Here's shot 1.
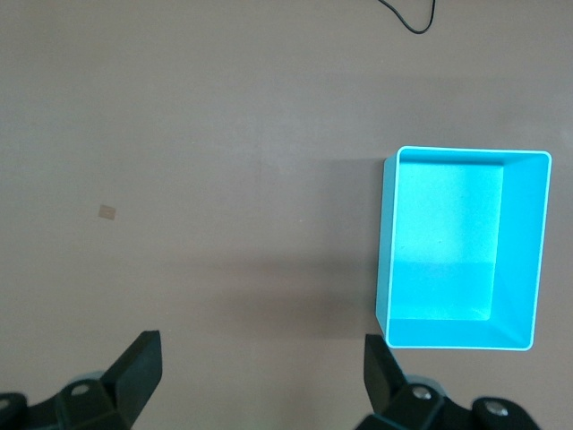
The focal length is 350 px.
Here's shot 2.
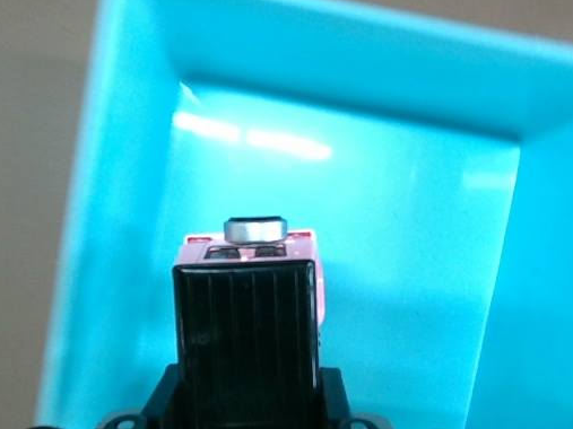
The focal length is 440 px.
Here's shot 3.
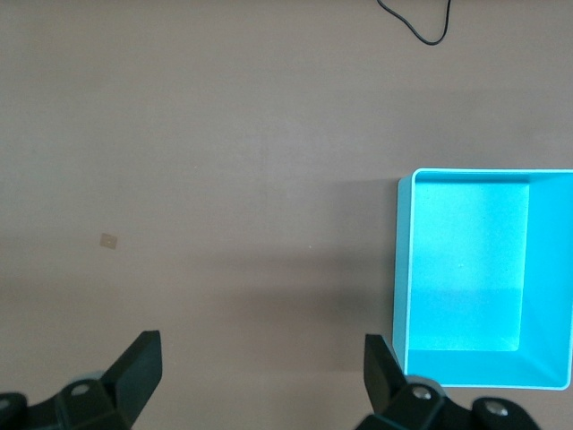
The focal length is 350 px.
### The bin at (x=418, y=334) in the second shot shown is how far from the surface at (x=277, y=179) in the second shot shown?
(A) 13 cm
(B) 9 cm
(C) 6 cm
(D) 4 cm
(A)

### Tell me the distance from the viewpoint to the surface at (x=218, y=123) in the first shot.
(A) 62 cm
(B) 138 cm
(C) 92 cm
(A)

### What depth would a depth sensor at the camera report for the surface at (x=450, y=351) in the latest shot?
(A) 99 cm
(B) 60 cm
(B)

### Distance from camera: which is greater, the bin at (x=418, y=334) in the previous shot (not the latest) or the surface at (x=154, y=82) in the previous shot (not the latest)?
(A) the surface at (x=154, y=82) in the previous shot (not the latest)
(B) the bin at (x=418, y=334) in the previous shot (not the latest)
(B)

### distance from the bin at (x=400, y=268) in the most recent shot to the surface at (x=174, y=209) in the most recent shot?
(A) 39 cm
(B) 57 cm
(A)

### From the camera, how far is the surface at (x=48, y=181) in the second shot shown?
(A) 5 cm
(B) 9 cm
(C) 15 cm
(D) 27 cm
(D)

